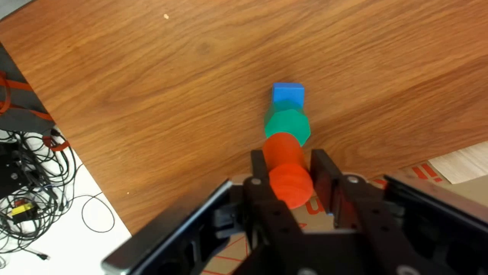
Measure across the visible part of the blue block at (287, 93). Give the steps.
Physical span: about 3.0 cm
Edges: (272, 91), (303, 95)
Apparent span = sqrt((303 - 272)^2 + (95 - 91)^2) = 31 px
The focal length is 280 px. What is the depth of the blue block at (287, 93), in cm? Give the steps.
Depth = focal length * physical span / apparent span = 280 * 3.0 / 31 = 27.1 cm
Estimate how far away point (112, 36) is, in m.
0.31
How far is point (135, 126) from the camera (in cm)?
34.3
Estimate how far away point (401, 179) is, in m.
0.12
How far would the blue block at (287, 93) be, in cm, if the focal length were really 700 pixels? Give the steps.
Depth = focal length * physical span / apparent span = 700 * 3.0 / 31 = 67.7 cm
